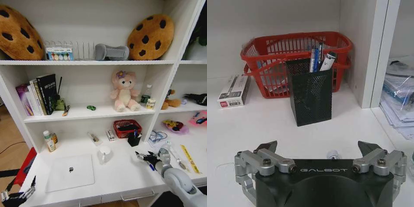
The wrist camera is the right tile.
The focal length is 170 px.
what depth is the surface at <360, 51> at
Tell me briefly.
Roughly 35.3 cm from the viewpoint.
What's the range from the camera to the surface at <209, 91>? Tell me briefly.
Estimated at 48.3 cm.
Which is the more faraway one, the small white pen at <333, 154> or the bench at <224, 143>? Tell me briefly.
The bench is further away.
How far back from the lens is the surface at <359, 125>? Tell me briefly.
I'd say 33.1 cm.
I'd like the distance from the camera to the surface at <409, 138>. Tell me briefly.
It's 29.6 cm away.
